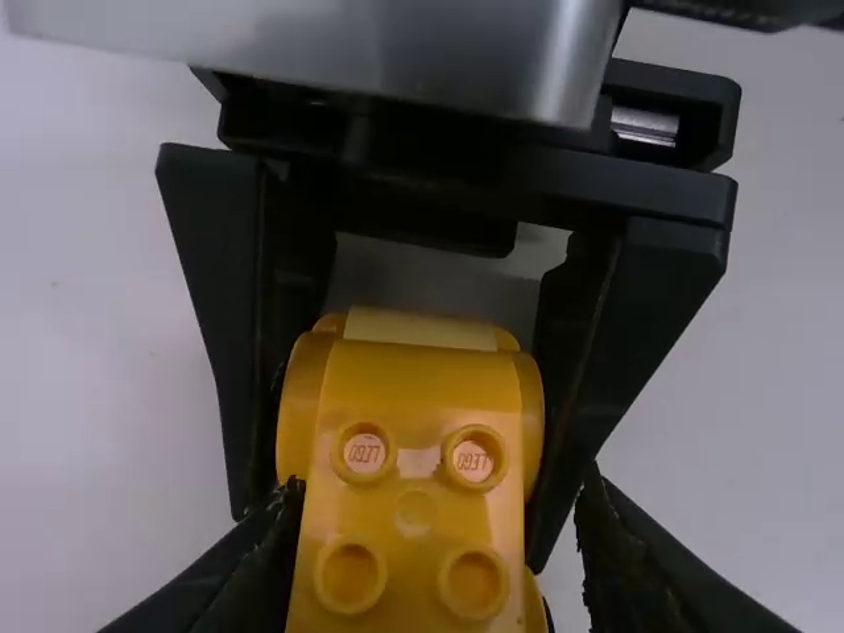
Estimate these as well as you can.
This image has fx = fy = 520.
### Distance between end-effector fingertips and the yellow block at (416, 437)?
About 0.019 m

